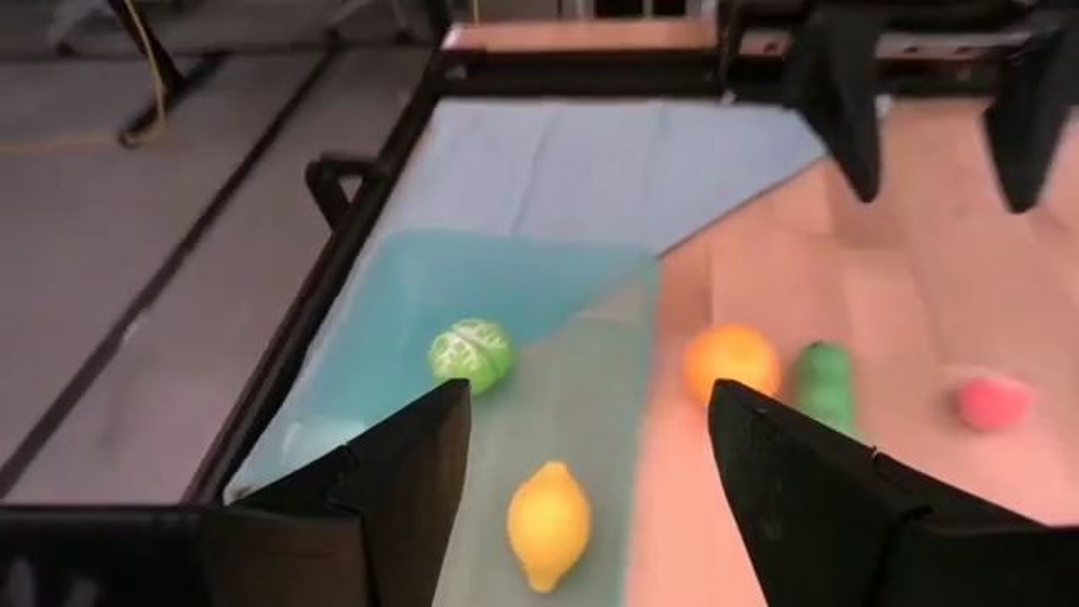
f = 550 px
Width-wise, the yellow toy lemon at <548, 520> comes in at 4.4 centimetres.
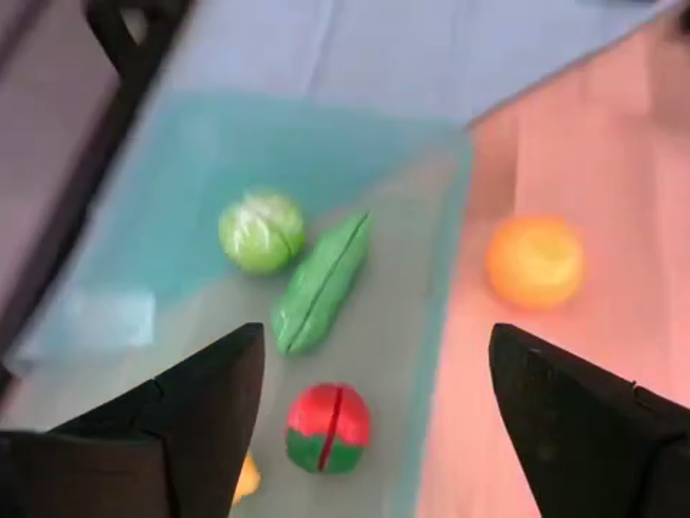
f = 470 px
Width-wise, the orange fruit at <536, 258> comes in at 5.2 centimetres.
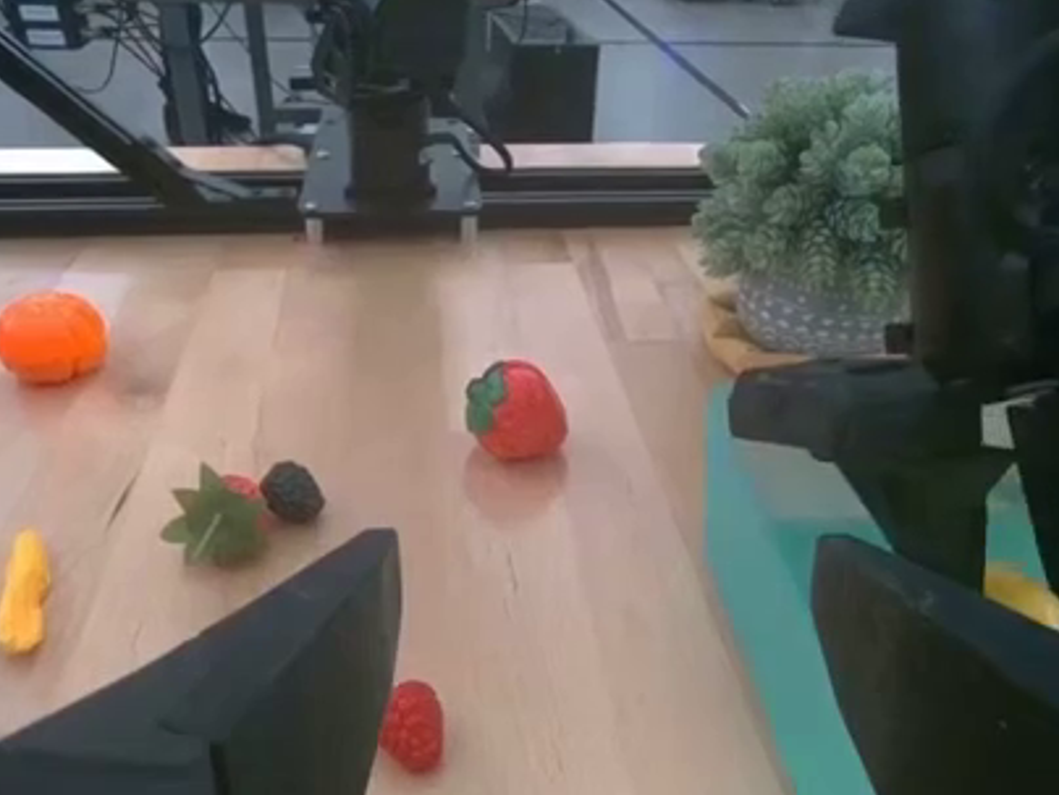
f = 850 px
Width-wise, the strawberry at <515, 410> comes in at 4.1 centimetres.
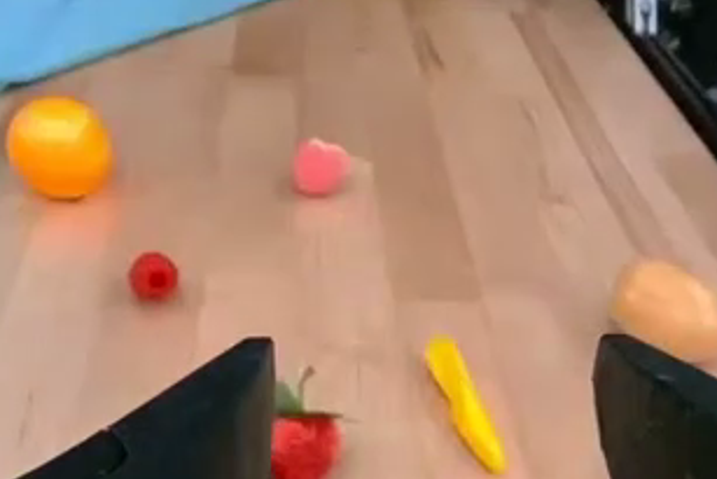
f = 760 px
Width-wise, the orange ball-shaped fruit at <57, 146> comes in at 5.8 centimetres.
